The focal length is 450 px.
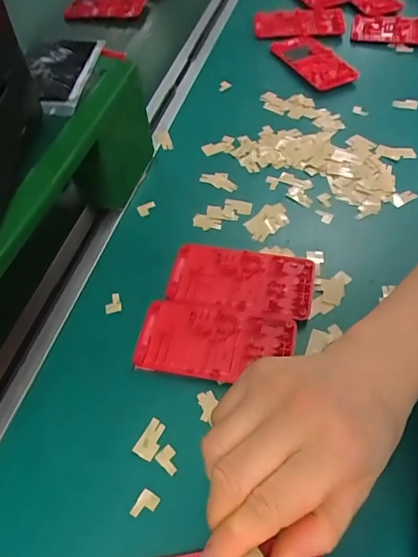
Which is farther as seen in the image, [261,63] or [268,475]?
[261,63]

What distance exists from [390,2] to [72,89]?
53.6cm

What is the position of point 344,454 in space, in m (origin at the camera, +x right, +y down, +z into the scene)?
(0.056, 0.072, 0.182)

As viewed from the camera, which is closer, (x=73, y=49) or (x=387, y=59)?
(x=73, y=49)

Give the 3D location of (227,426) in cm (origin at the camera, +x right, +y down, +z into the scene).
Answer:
(0.9, 6.8, 20.4)

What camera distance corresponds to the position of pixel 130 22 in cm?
70.7

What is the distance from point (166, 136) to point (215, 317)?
0.25m

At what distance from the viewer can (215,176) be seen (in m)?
0.47

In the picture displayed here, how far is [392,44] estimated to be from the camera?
0.60 meters

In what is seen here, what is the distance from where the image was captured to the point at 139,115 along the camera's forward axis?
1.436 ft

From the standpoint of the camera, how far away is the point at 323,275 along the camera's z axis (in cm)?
40.7

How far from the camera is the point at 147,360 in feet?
1.15

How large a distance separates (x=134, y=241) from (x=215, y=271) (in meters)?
0.09

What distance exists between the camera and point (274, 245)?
1.373 ft

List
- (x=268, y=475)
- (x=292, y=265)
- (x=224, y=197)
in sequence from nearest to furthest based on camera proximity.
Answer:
(x=268, y=475)
(x=292, y=265)
(x=224, y=197)

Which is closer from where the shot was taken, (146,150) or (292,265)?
(292,265)

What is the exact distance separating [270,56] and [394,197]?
0.950ft

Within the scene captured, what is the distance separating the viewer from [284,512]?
18.1 centimetres

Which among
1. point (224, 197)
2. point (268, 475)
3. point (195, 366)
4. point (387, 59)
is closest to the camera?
point (268, 475)

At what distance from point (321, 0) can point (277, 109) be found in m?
0.28

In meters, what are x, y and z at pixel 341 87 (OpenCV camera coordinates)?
(0.165, -0.236, 0.553)

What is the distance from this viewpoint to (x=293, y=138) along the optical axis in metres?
0.50
